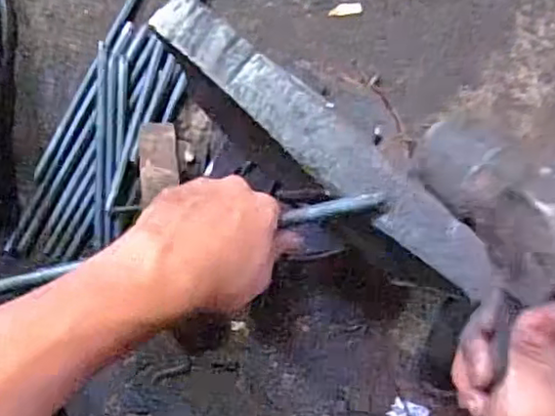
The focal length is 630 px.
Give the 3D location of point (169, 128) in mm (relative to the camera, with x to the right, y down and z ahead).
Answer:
(-112, -80, 644)

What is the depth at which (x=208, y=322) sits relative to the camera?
779mm

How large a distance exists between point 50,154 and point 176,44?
36.1cm

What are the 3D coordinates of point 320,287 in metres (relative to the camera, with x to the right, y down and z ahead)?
(0.053, 0.105, 0.810)

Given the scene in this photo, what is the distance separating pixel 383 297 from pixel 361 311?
0.111 ft

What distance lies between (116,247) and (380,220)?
7.95 inches

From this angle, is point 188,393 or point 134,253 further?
point 188,393

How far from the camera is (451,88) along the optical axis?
2.849 ft

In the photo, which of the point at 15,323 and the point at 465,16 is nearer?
the point at 15,323

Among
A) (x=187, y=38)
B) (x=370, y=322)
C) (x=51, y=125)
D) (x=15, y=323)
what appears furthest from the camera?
(x=370, y=322)

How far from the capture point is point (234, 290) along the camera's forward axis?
0.355 m

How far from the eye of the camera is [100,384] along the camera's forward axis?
73.9cm

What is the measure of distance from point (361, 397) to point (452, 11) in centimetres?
52.4

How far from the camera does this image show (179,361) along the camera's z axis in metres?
0.774

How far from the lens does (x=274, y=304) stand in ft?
2.607

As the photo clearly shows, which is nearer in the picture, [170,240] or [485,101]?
[170,240]

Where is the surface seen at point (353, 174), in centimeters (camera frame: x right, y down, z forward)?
(5.2, -2.2, 45.5)

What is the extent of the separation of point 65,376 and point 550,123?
786 millimetres

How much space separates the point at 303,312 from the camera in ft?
2.647

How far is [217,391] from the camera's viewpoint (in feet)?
2.562

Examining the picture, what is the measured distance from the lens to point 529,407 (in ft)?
0.839

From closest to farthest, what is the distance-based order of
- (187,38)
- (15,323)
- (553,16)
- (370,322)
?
(15,323)
(187,38)
(370,322)
(553,16)

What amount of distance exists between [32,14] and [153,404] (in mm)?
496
